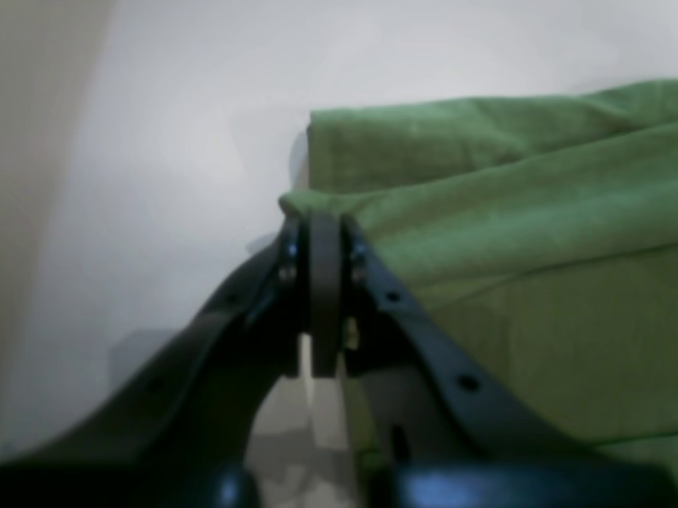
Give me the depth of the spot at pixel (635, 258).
Somewhere near 15.9 centimetres.

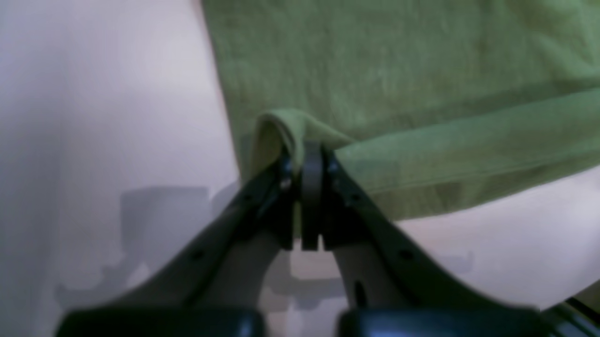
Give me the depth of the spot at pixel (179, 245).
Somewhere near 14.0 centimetres.

